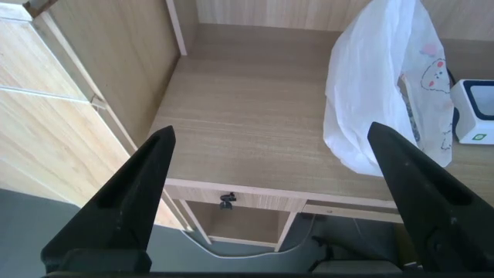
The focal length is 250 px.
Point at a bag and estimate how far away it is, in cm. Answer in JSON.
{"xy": [388, 51], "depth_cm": 34.9}
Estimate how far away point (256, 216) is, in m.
0.978
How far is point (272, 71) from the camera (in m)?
0.573
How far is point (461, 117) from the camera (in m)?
0.461
